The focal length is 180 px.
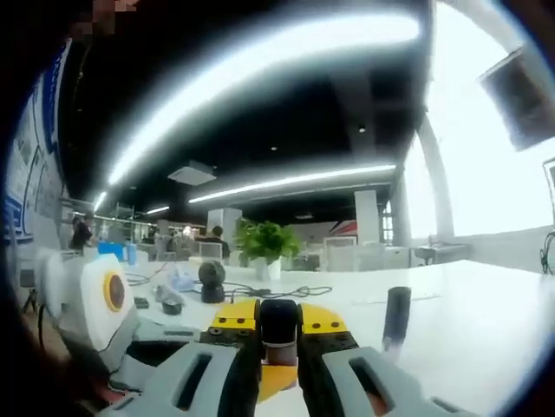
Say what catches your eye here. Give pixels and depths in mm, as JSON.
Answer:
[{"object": "potted plant", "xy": [264, 242], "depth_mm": 872}, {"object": "dark cap", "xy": [279, 320], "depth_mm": 95}]

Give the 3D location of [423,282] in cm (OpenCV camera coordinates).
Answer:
(53.8, 26.7, 53.1)

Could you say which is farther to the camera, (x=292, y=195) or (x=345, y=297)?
(x=292, y=195)

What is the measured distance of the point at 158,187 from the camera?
401.5 centimetres

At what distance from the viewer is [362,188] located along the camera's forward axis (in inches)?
179.76

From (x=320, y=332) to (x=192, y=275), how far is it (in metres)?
0.71

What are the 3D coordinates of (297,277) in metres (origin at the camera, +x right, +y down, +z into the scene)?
(0.063, 0.333, 0.928)

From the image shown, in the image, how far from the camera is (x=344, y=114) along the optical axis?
2.23 m

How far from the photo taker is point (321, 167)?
3704mm

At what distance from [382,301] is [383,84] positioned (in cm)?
239.3

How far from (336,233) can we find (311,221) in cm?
75.5

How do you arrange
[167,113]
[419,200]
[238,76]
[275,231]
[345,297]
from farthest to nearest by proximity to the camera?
[419,200]
[167,113]
[238,76]
[275,231]
[345,297]

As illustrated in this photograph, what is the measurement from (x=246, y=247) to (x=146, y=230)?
4.79m

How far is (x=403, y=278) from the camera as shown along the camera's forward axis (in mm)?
658

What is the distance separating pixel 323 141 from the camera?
288.0 cm

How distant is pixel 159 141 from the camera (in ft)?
7.98

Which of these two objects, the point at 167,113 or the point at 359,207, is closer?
the point at 167,113

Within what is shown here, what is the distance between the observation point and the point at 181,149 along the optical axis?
2.80 metres
